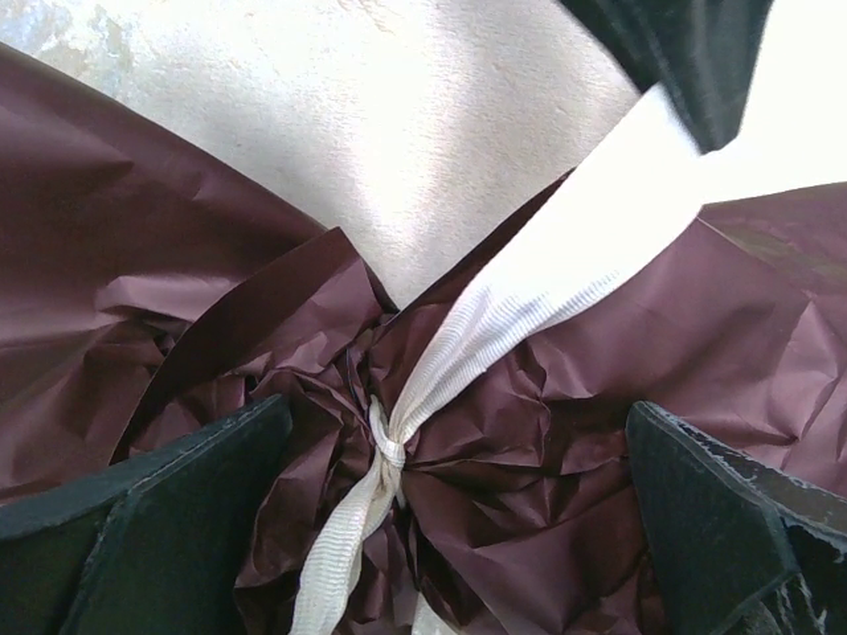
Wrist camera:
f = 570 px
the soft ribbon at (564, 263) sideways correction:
24 mm to the right.
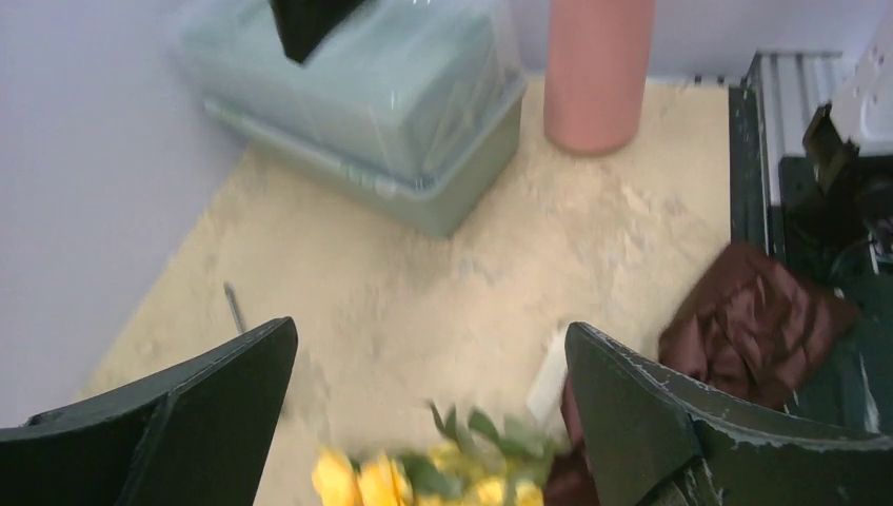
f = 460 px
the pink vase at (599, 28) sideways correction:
156 mm to the right.
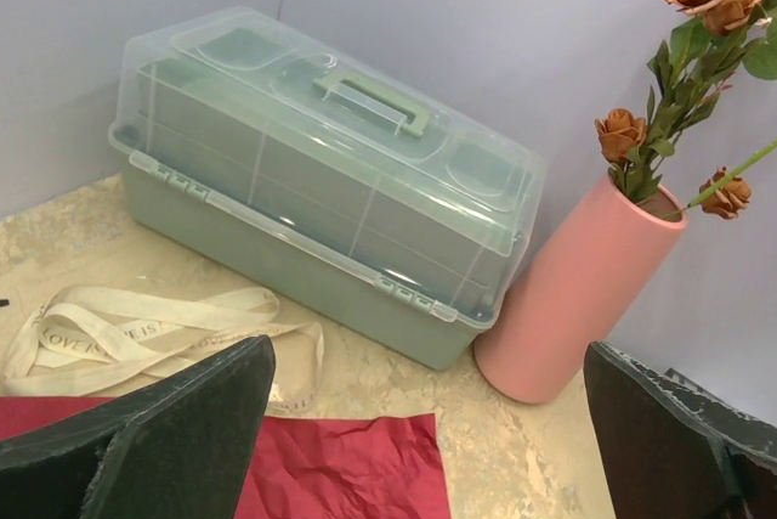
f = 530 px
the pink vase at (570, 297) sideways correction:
122 mm to the right.
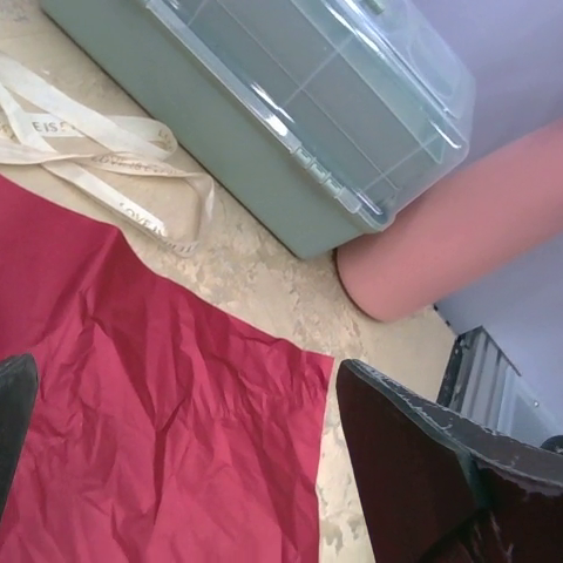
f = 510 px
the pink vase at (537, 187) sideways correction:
302 mm to the right.
